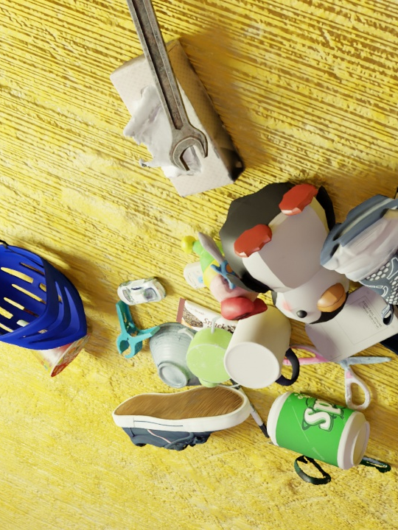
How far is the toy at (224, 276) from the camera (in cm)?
89.3
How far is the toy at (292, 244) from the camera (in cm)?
84.7
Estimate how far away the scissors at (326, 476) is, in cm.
104.0
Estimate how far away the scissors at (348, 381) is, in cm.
100.0
